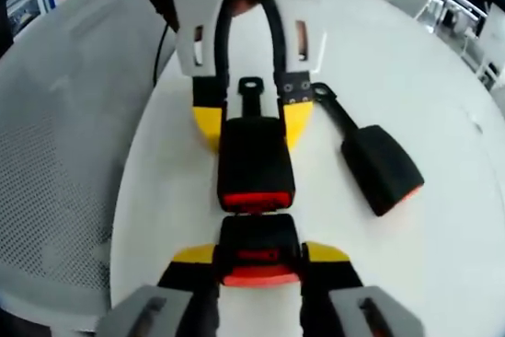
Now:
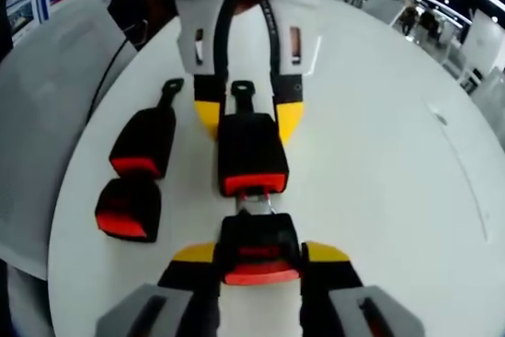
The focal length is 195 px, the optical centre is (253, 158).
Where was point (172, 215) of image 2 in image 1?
hidden
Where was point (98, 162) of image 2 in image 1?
[171, 184]
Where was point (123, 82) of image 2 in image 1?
[175, 74]
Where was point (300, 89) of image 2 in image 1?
moved
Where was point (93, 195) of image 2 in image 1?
[174, 231]
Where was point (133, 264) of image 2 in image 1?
[259, 311]
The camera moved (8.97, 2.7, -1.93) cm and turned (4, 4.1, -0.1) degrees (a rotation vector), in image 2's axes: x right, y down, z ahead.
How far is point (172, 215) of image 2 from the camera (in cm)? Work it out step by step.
Same point in image 1: hidden, so can't triangulate
Depth ≈ 14.0 cm
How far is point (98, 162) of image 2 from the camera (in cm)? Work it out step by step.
Same point in image 1: (171, 184)
Lens distortion: too large to triangulate
Depth ≈ 16.2 cm
